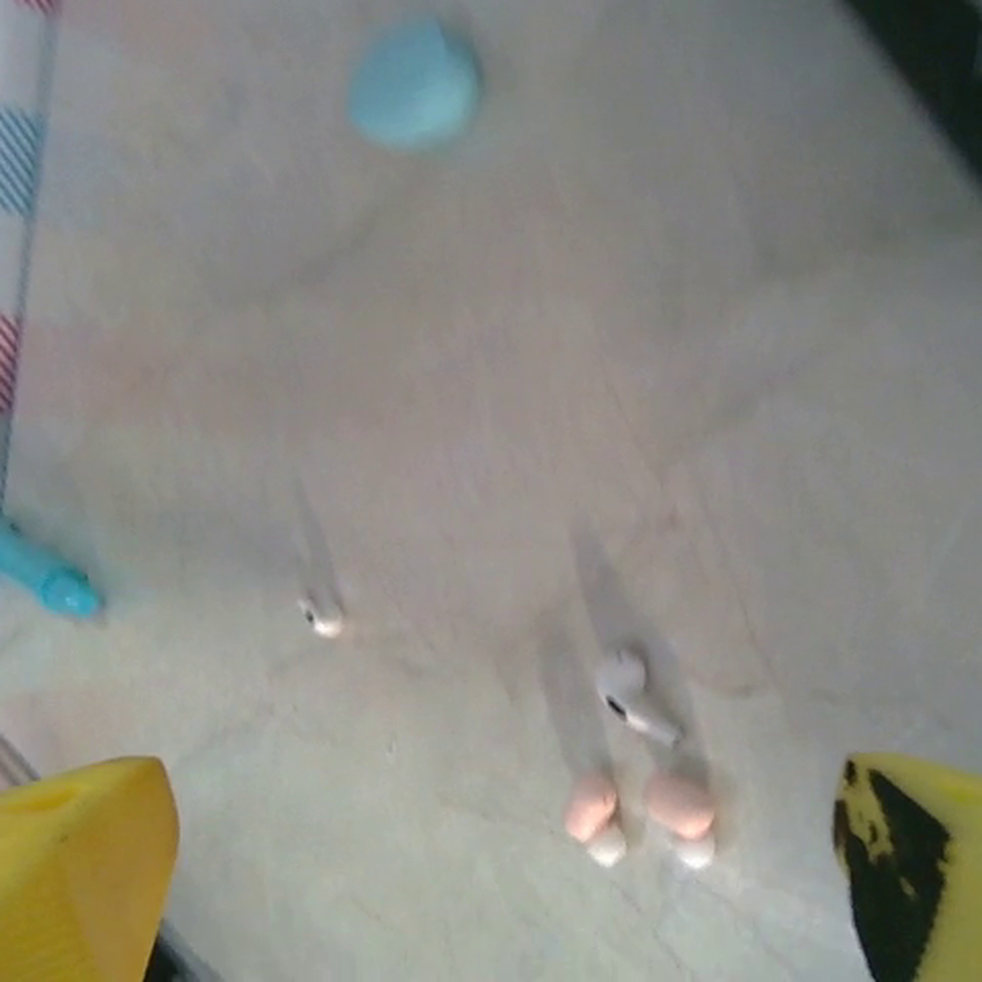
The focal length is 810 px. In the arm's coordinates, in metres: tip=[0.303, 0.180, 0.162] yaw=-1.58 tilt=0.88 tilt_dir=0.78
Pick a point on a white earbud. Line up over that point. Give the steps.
White earbud: pixel (618, 680)
Going straight down, the gripper lands at: (882, 680)
Offset right in the image ≈ -0.074 m
Offset up in the image ≈ -0.004 m
Image right, in the arm's axes = (cos(yaw), sin(yaw)) = (cos(-1.58), sin(-1.58)) = (-0.009, -1.000)
Image up, in the arm's axes = (-sin(yaw), cos(yaw)) = (1.000, -0.009)
Move = offset right × image right + offset up × image up = -0.074 × (-0.009, -1.000) + (-0.004) × (1.000, -0.009) = (-0.003, 0.074) m
New position = tip + move = (0.303, 0.180) + (-0.003, 0.074) = (0.300, 0.254) m
Length of the move = √((-0.003)² + 0.074²) = 0.074 m
Lined up to begin with (within 0.02 m)? 0.074 ≥ 0.02, so no
